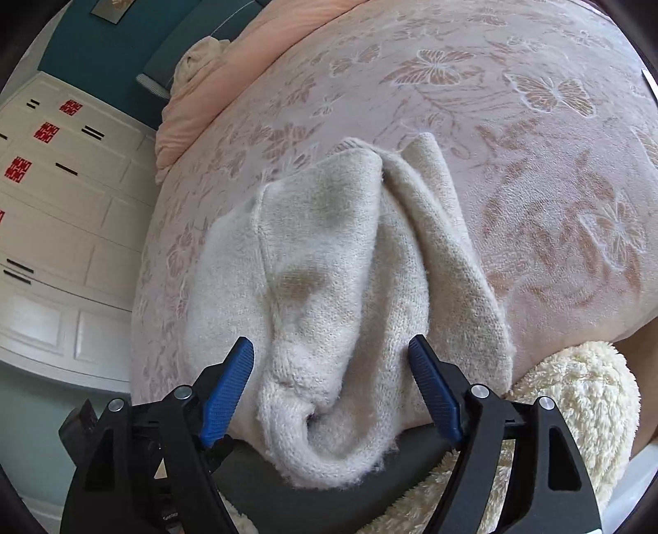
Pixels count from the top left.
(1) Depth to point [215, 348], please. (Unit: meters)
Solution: ~0.184 m.
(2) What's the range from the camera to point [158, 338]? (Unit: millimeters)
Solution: ~446 mm.
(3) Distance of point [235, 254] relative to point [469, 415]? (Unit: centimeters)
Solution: ~21.1 cm.
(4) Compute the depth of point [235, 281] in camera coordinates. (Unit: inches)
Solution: ~8.1 in.
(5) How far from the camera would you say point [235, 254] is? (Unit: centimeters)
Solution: ~21.7 cm.
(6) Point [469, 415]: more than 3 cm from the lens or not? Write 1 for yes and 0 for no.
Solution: 1
